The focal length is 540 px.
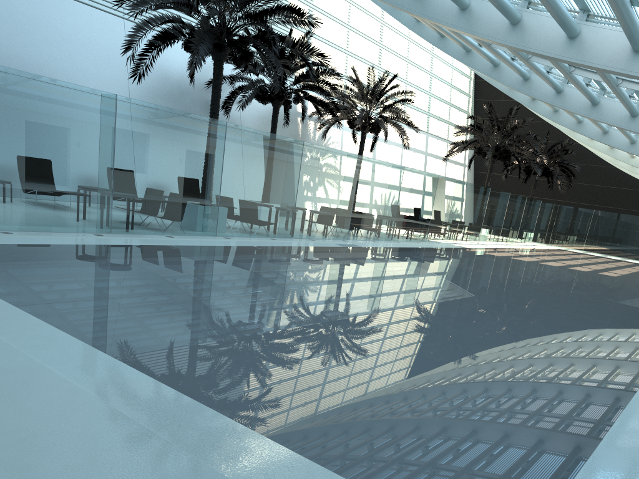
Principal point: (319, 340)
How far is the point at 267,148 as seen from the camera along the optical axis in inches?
544

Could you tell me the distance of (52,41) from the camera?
15.6 metres

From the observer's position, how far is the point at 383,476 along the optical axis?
10.7 ft

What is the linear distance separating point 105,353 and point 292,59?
680 inches

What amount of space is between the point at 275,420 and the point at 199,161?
9.95 meters

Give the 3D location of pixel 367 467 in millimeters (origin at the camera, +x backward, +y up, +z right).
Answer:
(-3358, -783, 295)

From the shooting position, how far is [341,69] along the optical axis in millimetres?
26495

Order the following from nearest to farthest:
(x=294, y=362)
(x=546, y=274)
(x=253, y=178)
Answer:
1. (x=294, y=362)
2. (x=253, y=178)
3. (x=546, y=274)

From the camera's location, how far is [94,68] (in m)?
16.6

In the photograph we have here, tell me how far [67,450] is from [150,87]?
718 inches

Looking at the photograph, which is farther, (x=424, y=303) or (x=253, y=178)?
(x=253, y=178)

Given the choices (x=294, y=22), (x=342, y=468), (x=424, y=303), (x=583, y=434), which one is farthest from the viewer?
(x=294, y=22)

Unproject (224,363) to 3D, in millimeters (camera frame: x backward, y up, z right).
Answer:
(-4786, -199, -837)

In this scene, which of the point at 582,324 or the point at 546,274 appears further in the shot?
the point at 546,274

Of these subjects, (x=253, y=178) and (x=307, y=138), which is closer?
(x=253, y=178)

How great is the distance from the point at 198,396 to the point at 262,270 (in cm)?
597

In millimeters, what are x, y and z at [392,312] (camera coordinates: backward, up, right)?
(-7973, 418, 1065)

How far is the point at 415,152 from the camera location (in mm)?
33029

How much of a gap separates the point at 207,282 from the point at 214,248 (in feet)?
12.4

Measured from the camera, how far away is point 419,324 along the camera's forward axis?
7.48 m

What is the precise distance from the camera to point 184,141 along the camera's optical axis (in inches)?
466

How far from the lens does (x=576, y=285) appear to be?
50.1 ft

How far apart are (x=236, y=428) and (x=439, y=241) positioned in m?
21.0
